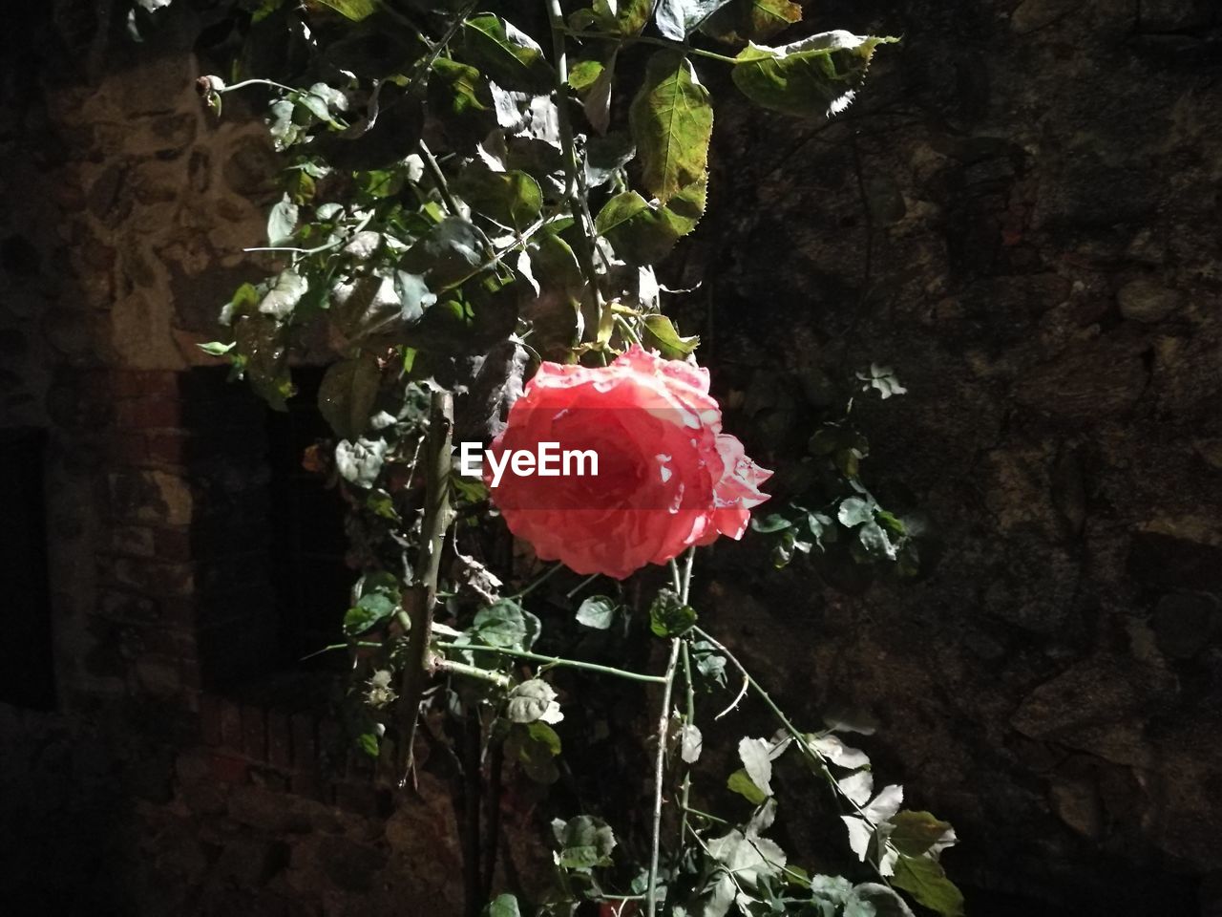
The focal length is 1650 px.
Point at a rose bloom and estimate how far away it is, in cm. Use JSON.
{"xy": [636, 466], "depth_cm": 53.8}
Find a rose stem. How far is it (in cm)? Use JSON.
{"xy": [424, 571], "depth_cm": 67.5}
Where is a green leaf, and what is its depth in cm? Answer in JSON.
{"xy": [806, 73], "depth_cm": 58.0}
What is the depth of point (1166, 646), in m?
0.847
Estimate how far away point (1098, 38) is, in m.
0.845
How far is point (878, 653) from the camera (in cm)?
93.2
